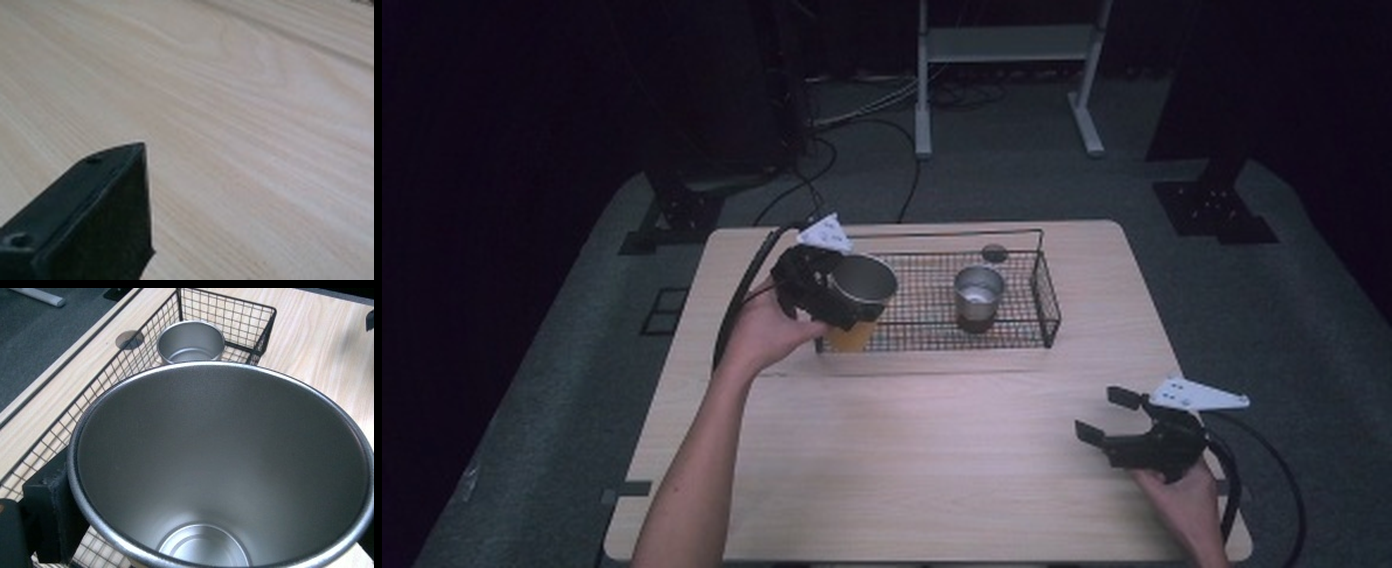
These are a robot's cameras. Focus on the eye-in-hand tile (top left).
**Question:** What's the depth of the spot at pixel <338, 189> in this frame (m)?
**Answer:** Roughly 0.17 m.

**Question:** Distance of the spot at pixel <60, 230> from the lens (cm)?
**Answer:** Roughly 7 cm.

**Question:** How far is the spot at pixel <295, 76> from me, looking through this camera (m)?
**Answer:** I'd say 0.23 m.

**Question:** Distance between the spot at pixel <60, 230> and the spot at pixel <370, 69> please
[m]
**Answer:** I get 0.18 m.

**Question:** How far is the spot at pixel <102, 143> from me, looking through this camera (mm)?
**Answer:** Approximately 232 mm.

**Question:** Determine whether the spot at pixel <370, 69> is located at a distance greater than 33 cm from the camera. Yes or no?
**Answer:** No

